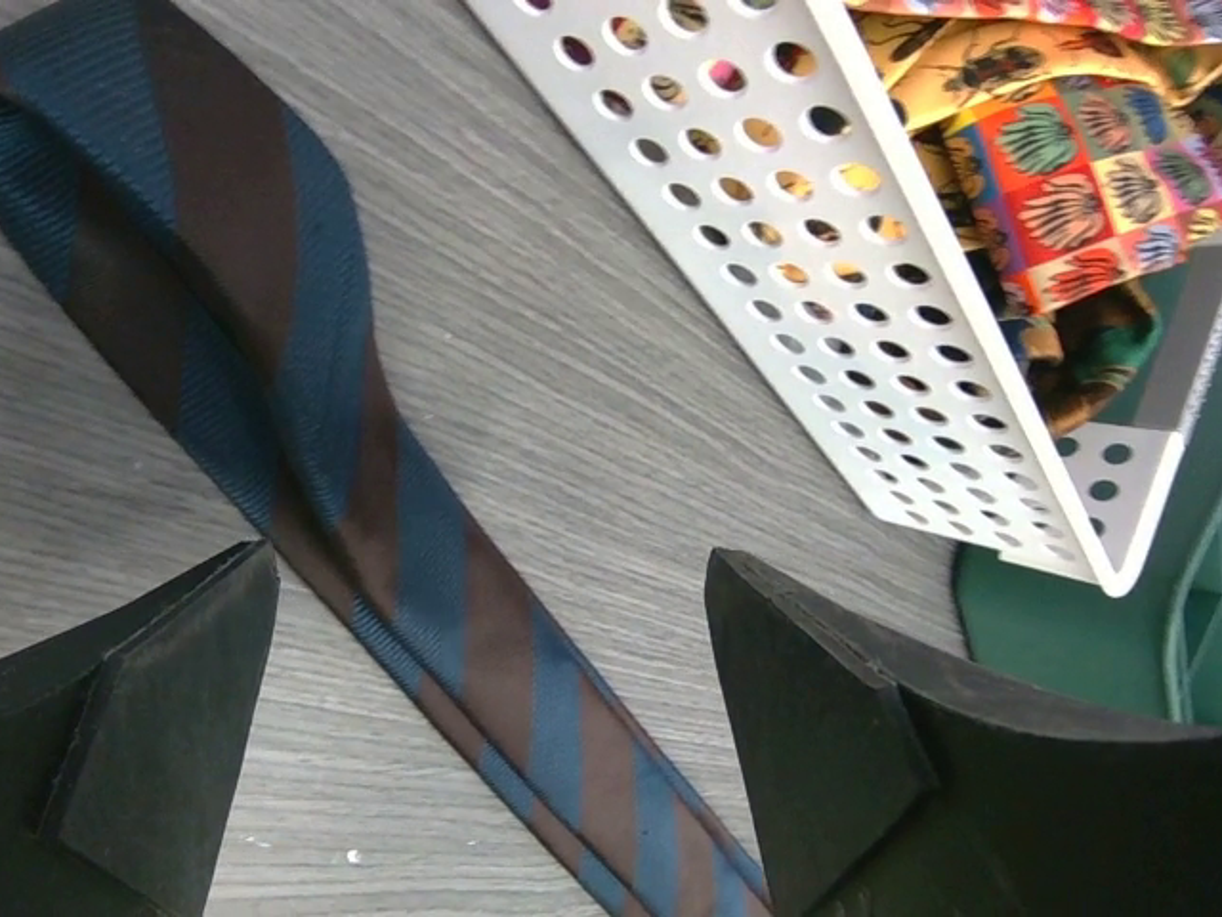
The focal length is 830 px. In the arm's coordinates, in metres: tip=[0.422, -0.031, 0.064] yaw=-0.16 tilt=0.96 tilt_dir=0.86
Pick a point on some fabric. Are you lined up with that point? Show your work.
Fabric: at (161, 186)
Spot straight below the gripper: (372, 528)
Error right in the image ≈ -0.047 m
Error up in the image ≈ 0.065 m
Image right, in the arm's axes = (cos(yaw), sin(yaw)) = (cos(-0.16), sin(-0.16)) = (0.987, -0.159)
Image up, in the arm's axes = (-sin(yaw), cos(yaw)) = (0.159, 0.987)
Move = error right × image right + error up × image up = -0.047 × (0.987, -0.159) + 0.065 × (0.159, 0.987) = (-0.036, 0.072) m
Target = tip + move = (0.422, -0.031) + (-0.036, 0.072) = (0.386, 0.041) m
Length of the move = √((-0.036)² + 0.072²) = 0.080 m
Lined up (within 0.02 m)? 0.080 ≥ 0.02, so no
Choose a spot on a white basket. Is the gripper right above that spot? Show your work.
White basket: at (892, 373)
Spot straight below the gripper: (372, 528)
Error right in the image ≈ 0.131 m
Error up in the image ≈ 0.035 m
Image right, in the arm's axes = (cos(yaw), sin(yaw)) = (cos(-0.16), sin(-0.16)) = (0.987, -0.159)
Image up, in the arm's axes = (-sin(yaw), cos(yaw)) = (0.159, 0.987)
Move = error right × image right + error up × image up = 0.131 × (0.987, -0.159) + 0.035 × (0.159, 0.987) = (0.135, 0.014) m
Target = tip + move = (0.422, -0.031) + (0.135, 0.014) = (0.557, -0.017) m
Length of the move = √(0.135² + 0.014²) = 0.136 m
Lined up (within 0.02 m)? 0.136 ≥ 0.02, so no
